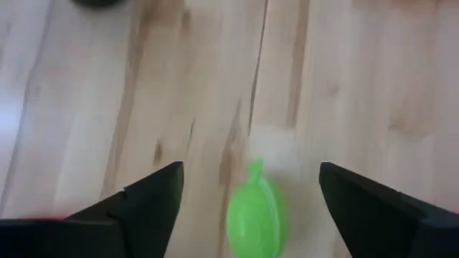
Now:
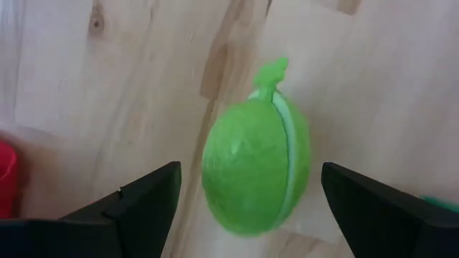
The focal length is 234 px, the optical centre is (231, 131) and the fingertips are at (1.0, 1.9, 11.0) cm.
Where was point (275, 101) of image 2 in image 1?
[261, 183]
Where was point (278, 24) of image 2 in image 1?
[256, 139]
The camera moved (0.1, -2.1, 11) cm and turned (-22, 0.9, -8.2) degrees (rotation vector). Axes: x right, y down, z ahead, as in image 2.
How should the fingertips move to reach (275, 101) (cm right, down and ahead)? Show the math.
Same point in image 1: (261, 183)
Lens distortion: small
With the camera's turn undone = (261, 183) rotated by (22, -0.9, 8.2) degrees = (256, 96)
Shift in x = 256 − 275 = -19 px
Pixels from centre = 256 − 231 = 25 px
Depth = (focal length × move right − pixels from centre × move ahead) ÷ shift = (234 × 0.1 − 25 × 11) ÷ (-19) = (23.4 − 275) ÷ (-19) = -251.6 ÷ (-19) = 13.2 cm
Right of the camera = (x − centre x) × depth ÷ focal length = (275 − 231) × 13.2 ÷ 234 = 2.5 cm
Down from the camera = (y − centre y) × depth ÷ focal length = (101 − 131) × 13.2 ÷ 234 = -1.7 cm
From the fingertips = (right, down, depth) − fingertips = (2.5, -1.7, 13.2) − (1.0, 1.9, 11.0) = (1.5, -3.6, 2.2) cm
Between the fingers? no
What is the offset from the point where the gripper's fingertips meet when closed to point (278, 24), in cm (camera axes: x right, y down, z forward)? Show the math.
Same point in image 1: (256, 139)
Lens distortion: small
With the camera's turn undone = (256, 139) rotated by (22, -0.9, 8.2) degrees = (259, 50)
Shift in y = 50 − 24 = 26 px
Pixels from centre = 50 − 131 = -81 px
Depth = (focal length × move down − pixels from centre × move ahead) ÷ shift = (234 × (-2.1) − (-81) × 11) ÷ 26 = (-491.4 − (-891)) ÷ 26 = 399.6 ÷ 26 = 15.4 cm
Right of the camera = (x − centre x) × depth ÷ focal length = (278 − 231) × 15.4 ÷ 234 = 3.1 cm
Down from the camera = (y − centre y) × depth ÷ focal length = (24 − 131) × 15.4 ÷ 234 = -7.0 cm
From the fingertips = (right, down, depth) − fingertips = (3.1, -7.0, 15.4) − (1.0, 1.9, 11.0) = (2.1, -8.9, 4.4) cm
Between the fingers? no
